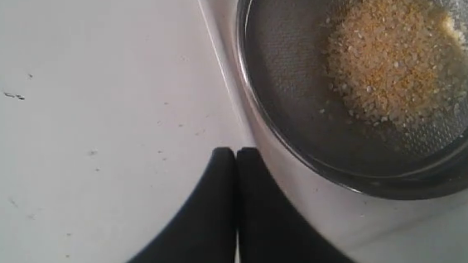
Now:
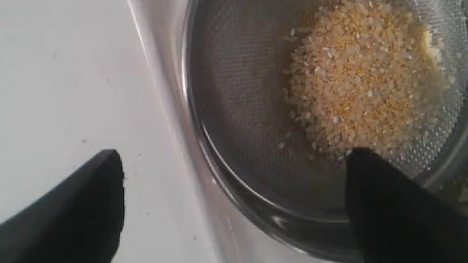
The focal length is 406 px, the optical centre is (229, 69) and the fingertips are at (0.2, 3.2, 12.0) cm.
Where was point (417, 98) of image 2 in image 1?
[440, 69]
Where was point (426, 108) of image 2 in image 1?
[452, 81]
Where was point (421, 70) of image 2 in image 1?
[442, 46]
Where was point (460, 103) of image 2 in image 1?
out of view
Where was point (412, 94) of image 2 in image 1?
[435, 65]
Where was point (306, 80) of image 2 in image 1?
[341, 57]
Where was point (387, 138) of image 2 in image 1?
[417, 106]
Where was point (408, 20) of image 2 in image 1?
[430, 7]
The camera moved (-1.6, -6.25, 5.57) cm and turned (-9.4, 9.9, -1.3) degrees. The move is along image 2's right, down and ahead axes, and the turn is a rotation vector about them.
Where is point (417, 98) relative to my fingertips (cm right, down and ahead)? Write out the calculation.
Match in image 1: (440, 69)
Lens distortion: small
Without the rotation = (440, 69) rotated by (9.4, -9.9, 1.3) degrees = (360, 8)
Disparity in y = 8 - 98 = -90 px
Pixels from centre = 8 - 69 = -61 px
Depth = (focal length * move down - pixels from centre * move ahead) / disparity = (406 * (-6.25) - (-61) * 5.57) / (-90) = (-2537.5 - (-339.77)) / (-90) = -2197.73 / (-90) = 24.4 cm
Right of the camera = (x - centre x) * depth / focal length = (417 - 229) * 24.4 / 406 = 11.3 cm
Down from the camera = (y - centre y) * depth / focal length = (98 - 69) * 24.4 / 406 = 1.7 cm
From the fingertips = (right, down, depth) - fingertips = (11.3, 1.7, 24.4) - (0.2, 3.2, 12.0) = (11.1, -1.5, 12.4) cm
Would the fingertips close on that exact spot? no
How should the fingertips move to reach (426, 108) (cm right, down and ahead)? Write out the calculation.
Match in image 1: (452, 81)
Lens distortion: small
Without the rotation = (452, 81) rotated by (9.4, -9.9, 1.3) degrees = (369, 19)
Disparity in y = 19 - 108 = -89 px
Pixels from centre = 19 - 69 = -50 px
Depth = (focal length * move down - pixels from centre * move ahead) / disparity = (406 * (-6.25) - (-50) * 5.57) / (-89) = (-2537.5 - (-278.5)) / (-89) = -2259 / (-89) = 25.4 cm
Right of the camera = (x - centre x) * depth / focal length = (426 - 229) * 25.4 / 406 = 12.3 cm
Down from the camera = (y - centre y) * depth / focal length = (108 - 69) * 25.4 / 406 = 2.4 cm
From the fingertips = (right, down, depth) - fingertips = (12.3, 2.4, 25.4) - (0.2, 3.2, 12.0) = (12.1, -0.8, 13.4) cm
Would the fingertips close on that exact spot? no
